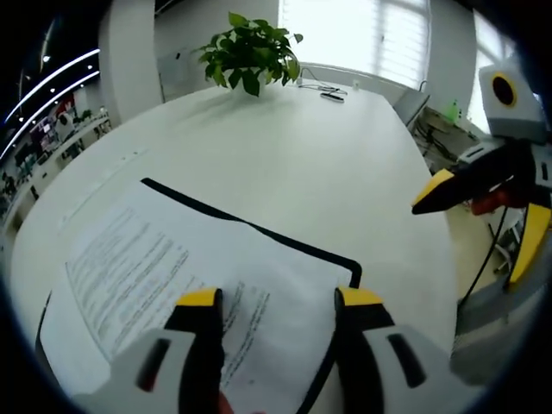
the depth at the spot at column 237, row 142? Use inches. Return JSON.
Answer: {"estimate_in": 12.1}
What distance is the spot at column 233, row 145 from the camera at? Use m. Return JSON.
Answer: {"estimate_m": 0.302}
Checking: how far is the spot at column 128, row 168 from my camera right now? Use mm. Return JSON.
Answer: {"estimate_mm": 265}
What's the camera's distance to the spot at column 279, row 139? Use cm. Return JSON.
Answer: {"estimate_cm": 32.0}
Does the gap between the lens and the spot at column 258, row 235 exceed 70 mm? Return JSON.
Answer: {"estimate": true}
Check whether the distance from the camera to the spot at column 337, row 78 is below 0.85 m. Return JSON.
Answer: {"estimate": false}
